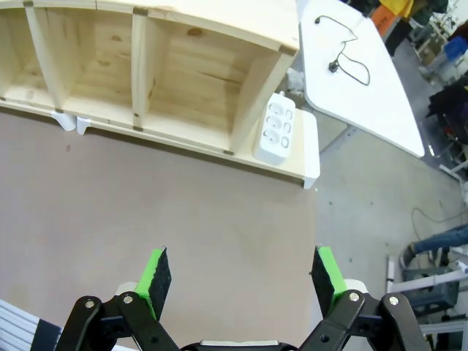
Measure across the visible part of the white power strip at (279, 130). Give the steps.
Physical size ≈ 7.2 cm
Endpoints: (261, 125), (292, 134)
Size in pixels = √((292 - 261)² + (134 - 125)²) = 32 px
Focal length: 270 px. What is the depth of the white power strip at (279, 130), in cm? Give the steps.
Depth = focal length · physical size / size in pixels = 270 · 7.2 / 32 = 60.8 cm
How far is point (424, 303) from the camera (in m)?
1.363
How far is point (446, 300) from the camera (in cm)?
119.8
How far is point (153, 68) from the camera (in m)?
0.423
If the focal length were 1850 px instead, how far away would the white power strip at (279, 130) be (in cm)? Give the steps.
Depth = focal length · physical size / size in pixels = 1850 · 7.2 / 32 = 416.2 cm
